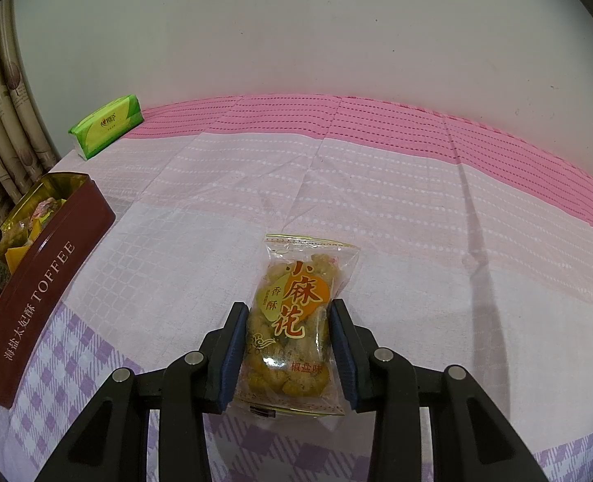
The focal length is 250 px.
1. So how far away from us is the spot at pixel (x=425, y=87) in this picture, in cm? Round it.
approx. 28 centimetres
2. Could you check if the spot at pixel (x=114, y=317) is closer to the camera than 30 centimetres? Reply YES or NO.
YES
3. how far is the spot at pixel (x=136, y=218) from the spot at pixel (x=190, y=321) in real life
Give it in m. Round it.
approx. 0.12 metres
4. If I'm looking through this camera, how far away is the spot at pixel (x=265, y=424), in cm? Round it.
approx. 9 centimetres
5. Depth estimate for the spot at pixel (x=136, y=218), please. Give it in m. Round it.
approx. 0.18 metres
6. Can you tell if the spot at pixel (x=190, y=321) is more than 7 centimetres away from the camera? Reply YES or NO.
YES
